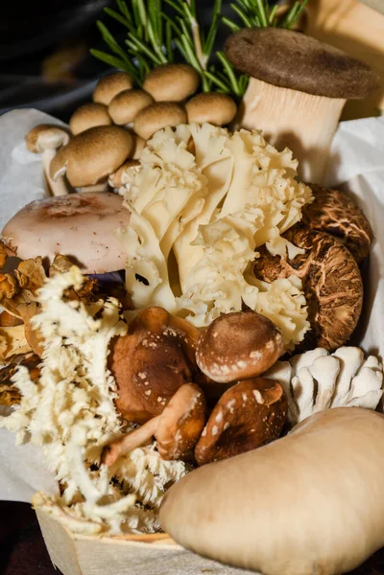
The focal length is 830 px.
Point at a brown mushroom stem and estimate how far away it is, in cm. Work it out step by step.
Position in the image: (293, 123)
Edges: (247, 89), (328, 149)
Apparent size = √((328 - 247)² + (149 - 89)²) = 101 px
True size ≈ 5.2 cm
Distance from the camera = focal length × true size / apparent size = 830 × 5.2 / 101 = 42.7 cm
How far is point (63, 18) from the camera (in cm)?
51.9
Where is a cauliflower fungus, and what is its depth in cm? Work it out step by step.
Position in the image: (214, 225)
Edges: (183, 126), (287, 348)
Apparent size = √((287 - 183)² + (348 - 126)²) = 245 px
True size ≈ 10.7 cm
Distance from the camera = focal length × true size / apparent size = 830 × 10.7 / 245 = 36.2 cm
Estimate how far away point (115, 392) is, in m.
0.33
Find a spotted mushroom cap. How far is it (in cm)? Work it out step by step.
Position in the image: (320, 285)
Edges: (292, 227), (347, 340)
Apparent size = √((347 - 292)² + (340 - 227)²) = 126 px
True size ≈ 5.6 cm
Distance from the camera = focal length × true size / apparent size = 830 × 5.6 / 126 = 36.9 cm
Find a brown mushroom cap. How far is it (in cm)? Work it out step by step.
Position in the image: (300, 62)
Edges: (227, 41), (378, 85)
Apparent size = √((378 - 227)² + (85 - 41)²) = 157 px
True size ≈ 7.3 cm
Distance from the camera = focal length × true size / apparent size = 830 × 7.3 / 157 = 38.6 cm
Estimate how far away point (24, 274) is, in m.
0.36
